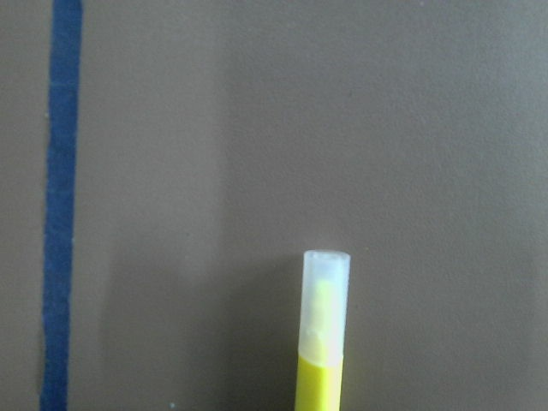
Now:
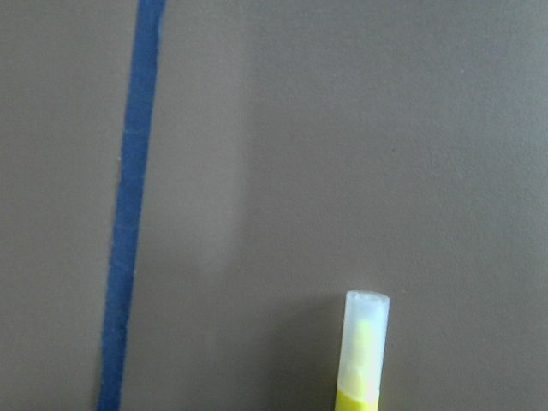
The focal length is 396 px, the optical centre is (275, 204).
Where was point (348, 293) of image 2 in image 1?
[306, 253]
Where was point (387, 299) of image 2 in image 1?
[347, 257]
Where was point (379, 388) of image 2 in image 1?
[344, 352]
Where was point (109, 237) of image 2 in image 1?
[41, 203]
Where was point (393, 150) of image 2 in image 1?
[349, 94]
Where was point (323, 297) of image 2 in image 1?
[280, 259]
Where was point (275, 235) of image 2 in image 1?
[225, 194]
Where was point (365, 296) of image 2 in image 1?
[323, 255]
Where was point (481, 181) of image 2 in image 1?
[446, 125]
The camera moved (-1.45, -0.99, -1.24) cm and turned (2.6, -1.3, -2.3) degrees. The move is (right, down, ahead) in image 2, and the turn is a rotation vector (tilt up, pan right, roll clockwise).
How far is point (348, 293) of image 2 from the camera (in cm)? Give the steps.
Same point in image 1: (306, 253)
Lens distortion: small
With the camera's turn undone = (306, 253) rotated by (-2.6, 1.3, 2.3) degrees = (313, 273)
Parallax in x = 313 − 348 = -35 px
Pixels from centre = 313 − 275 = 38 px
Depth = (focal length × move right − pixels from centre × move ahead) / parallax = (396 × (-1.45) − 38 × (-1.24)) / (-35) = (-574.2 − (-47.12)) / (-35) = -527.08 / (-35) = 15.1 cm
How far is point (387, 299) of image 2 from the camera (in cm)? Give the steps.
Same point in image 1: (347, 257)
Lens distortion: small
With the camera's turn undone = (347, 257) rotated by (-2.6, 1.3, 2.3) degrees = (354, 279)
Parallax in x = 354 − 387 = -33 px
Pixels from centre = 354 − 275 = 79 px
Depth = (focal length × move right − pixels from centre × move ahead) / parallax = (396 × (-1.45) − 79 × (-1.24)) / (-33) = (-574.2 − (-97.96)) / (-33) = -476.24 / (-33) = 14.4 cm
